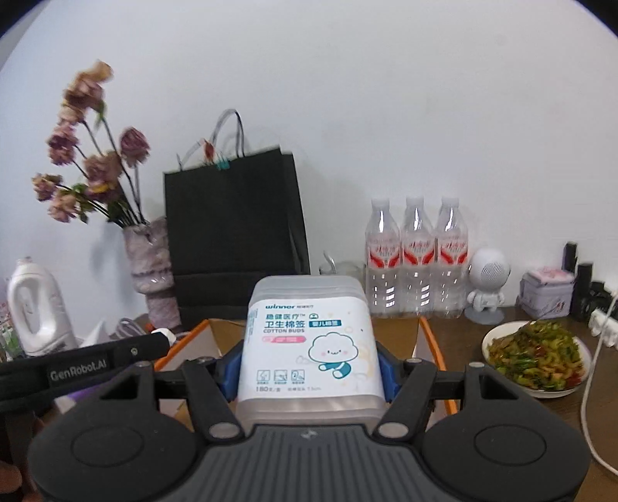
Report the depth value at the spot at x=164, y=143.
about 0.562 meters
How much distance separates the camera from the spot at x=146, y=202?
about 0.620 meters
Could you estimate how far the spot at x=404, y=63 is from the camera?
about 0.413 meters
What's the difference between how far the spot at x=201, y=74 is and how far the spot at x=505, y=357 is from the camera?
about 0.177 meters
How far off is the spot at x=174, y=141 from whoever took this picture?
about 0.557 meters
